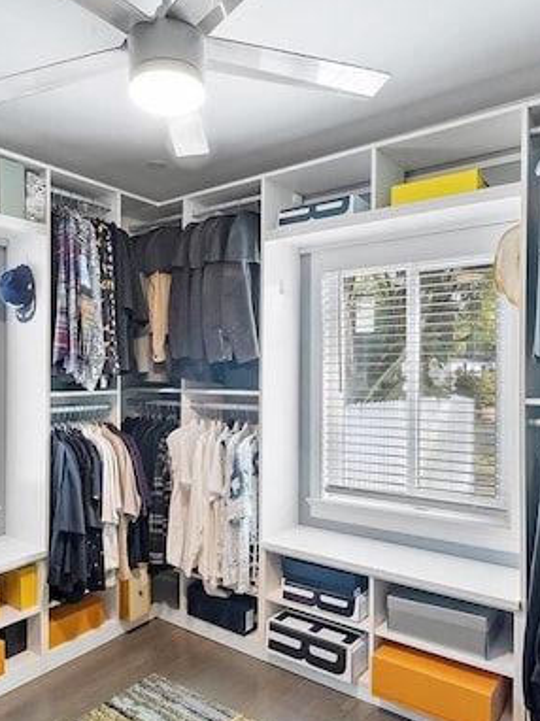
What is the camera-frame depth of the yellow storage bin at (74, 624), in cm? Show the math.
Opposite edges: (48, 630), (106, 610)
Physical span parallel to the image plane ≈ 31.5 cm
Apparent span = √((106 − 48)² + (630 − 610)²) = 61 px
Focal length ≈ 580 px
Depth = focal length × physical span / apparent span = 580 × 31.5 / 61 = 299.5 cm
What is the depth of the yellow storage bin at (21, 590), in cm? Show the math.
Opposite edges: (23, 566), (23, 610)
Physical span parallel to the image plane ≈ 20.9 cm
Apparent span = 610 − 566 = 44 px
Depth = focal length × physical span / apparent span = 580 × 20.9 / 44 = 275.5 cm
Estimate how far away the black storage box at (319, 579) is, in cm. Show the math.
Opposite edges: (280, 569), (367, 590)
Physical span parallel to the image plane ≈ 41.3 cm
Apparent span = √((367 − 280)² + (590 − 569)²) = 89 px
Depth = focal length × physical span / apparent span = 580 × 41.3 / 89 = 269.1 cm
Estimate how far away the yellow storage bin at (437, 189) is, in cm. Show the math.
Opposite edges: (389, 197), (483, 179)
Physical span parallel to the image plane ≈ 39.0 cm
Apparent span = √((483 − 389)² + (197 − 179)²) = 96 px
Depth = focal length × physical span / apparent span = 580 × 39.0 / 96 = 235.6 cm
